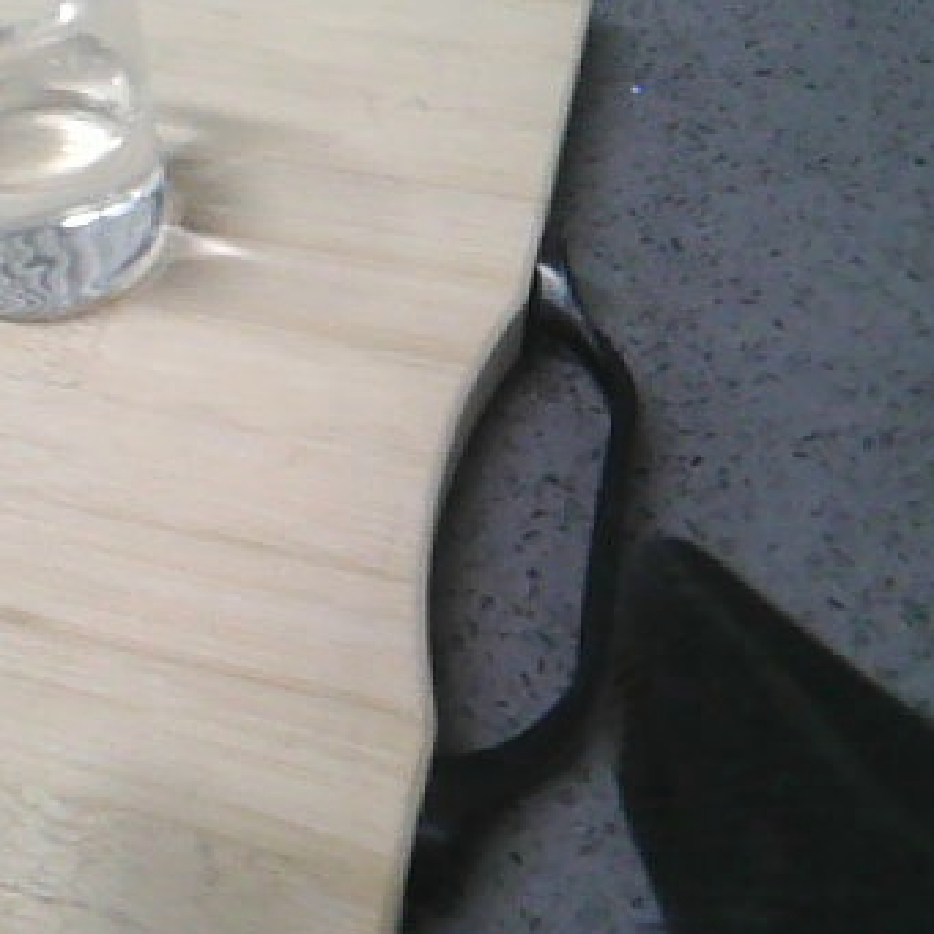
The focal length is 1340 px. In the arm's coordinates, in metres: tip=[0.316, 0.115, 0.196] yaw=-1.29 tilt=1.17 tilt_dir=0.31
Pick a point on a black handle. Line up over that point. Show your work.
Black handle: at (609, 538)
Going straight down, the gripper lands at: (336, 904)
Error right in the image: about 0.041 m
Error up in the image: about 0.052 m
Image right, in the arm's axes = (cos(yaw), sin(yaw)) = (cos(-1.29), sin(-1.29)) = (0.277, -0.961)
Image up, in the arm's axes = (-sin(yaw), cos(yaw)) = (0.961, 0.277)
Move = error right * image right + error up * image up = 0.041 * (0.277, -0.961) + 0.052 * (0.961, 0.277) = (0.061, -0.025) m
Goal = tip + move = (0.316, 0.115) + (0.061, -0.025) = (0.377, 0.090) m
Distance to move = sqrt(0.061^2 + (-0.025)^2) = 0.066 m
Lined up before the move (within 0.02 m)? 0.066 >= 0.02, so no
